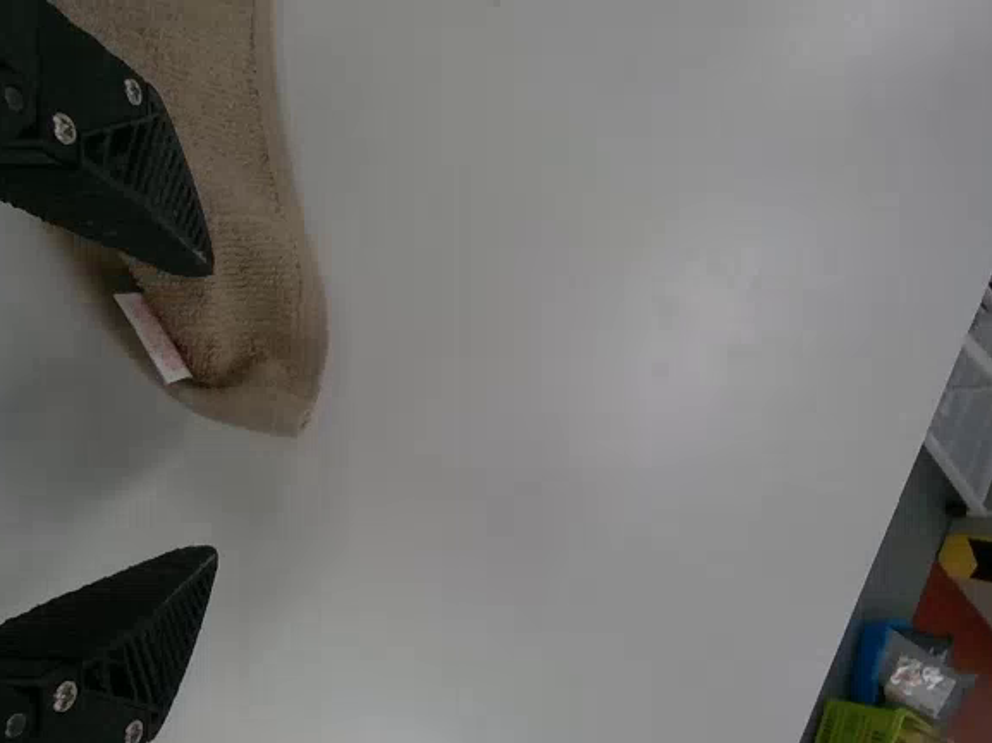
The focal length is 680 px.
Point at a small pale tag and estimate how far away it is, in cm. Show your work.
Pixel: (152, 336)
Edges: (127, 293), (178, 380)
Size in pixels = sqrt((178 - 127)^2 + (380 - 293)^2) = 101 px
True size: about 3.0 cm
Depth = focal length * true size / size in pixels = 680 * 3.0 / 101 = 20.2 cm
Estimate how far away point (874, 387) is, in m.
0.390
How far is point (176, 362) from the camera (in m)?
0.210
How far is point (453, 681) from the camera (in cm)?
25.2
